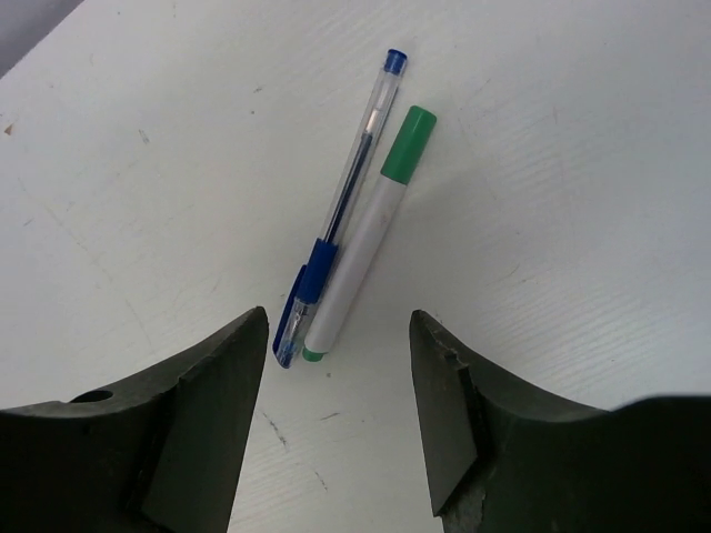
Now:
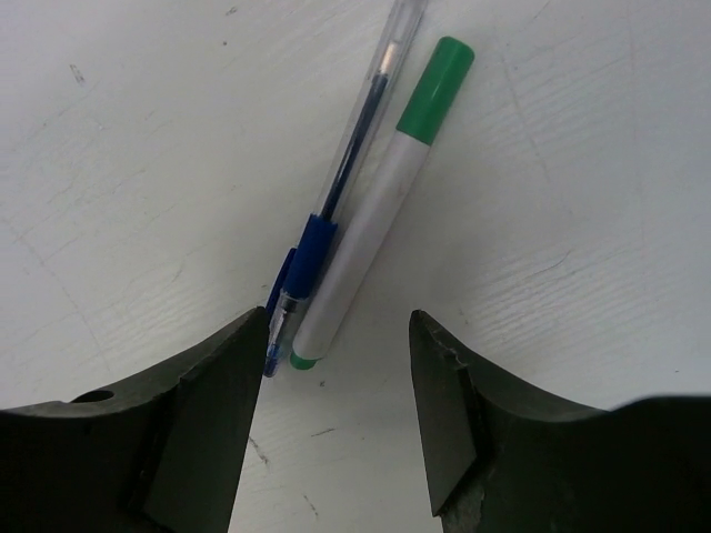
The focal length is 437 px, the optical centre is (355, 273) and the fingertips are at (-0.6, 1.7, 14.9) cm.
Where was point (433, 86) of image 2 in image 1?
[406, 141]
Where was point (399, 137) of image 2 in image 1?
[382, 179]
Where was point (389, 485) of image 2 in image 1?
[388, 463]
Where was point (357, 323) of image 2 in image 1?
[355, 324]
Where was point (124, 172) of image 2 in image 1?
[176, 209]
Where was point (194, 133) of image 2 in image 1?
[230, 179]
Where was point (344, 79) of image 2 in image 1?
[341, 137]
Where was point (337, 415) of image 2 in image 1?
[342, 401]
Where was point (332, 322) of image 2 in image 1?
[335, 322]
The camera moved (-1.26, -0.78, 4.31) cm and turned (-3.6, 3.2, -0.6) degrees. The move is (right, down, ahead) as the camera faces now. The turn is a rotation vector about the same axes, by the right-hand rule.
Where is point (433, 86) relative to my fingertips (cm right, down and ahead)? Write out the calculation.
Same point in image 1: (406, 141)
Lens distortion: small
With the camera's turn undone = (406, 141) rotated by (3.6, -3.2, 0.6) degrees = (384, 112)
Shift in x = 384 - 433 = -49 px
Pixels from centre = 384 - 355 = 29 px
Depth = (focal length * move right - pixels from centre * move ahead) / shift = (437 * (-1.26) - 29 * 4.31) / (-49) = (-550.62 - 124.99) / (-49) = -675.61 / (-49) = 13.8 cm
Right of the camera = (x - centre x) * depth / focal length = (433 - 355) * 13.8 / 437 = 2.5 cm
Down from the camera = (y - centre y) * depth / focal length = (86 - 273) * 13.8 / 437 = -5.9 cm
Offset = (right, down, depth) - fingertips = (2.5, -5.9, 13.8) - (-0.6, 1.7, 14.9) = (3.1, -7.6, -1.1) cm
Between the fingers? no
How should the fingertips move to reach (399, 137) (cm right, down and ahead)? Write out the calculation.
Same point in image 1: (382, 179)
Lens distortion: small
With the camera's turn undone = (382, 179) rotated by (3.6, -3.2, 0.6) degrees = (359, 150)
Shift in x = 359 - 399 = -40 px
Pixels from centre = 359 - 355 = 4 px
Depth = (focal length * move right - pixels from centre * move ahead) / shift = (437 * (-1.26) - 4 * 4.31) / (-40) = (-550.62 - 17.24) / (-40) = -567.86 / (-40) = 14.2 cm
Right of the camera = (x - centre x) * depth / focal length = (399 - 355) * 14.2 / 437 = 1.4 cm
Down from the camera = (y - centre y) * depth / focal length = (137 - 273) * 14.2 / 437 = -4.4 cm
Offset = (right, down, depth) - fingertips = (1.4, -4.4, 14.2) - (-0.6, 1.7, 14.9) = (2.0, -6.1, -0.7) cm
Between the fingers? no
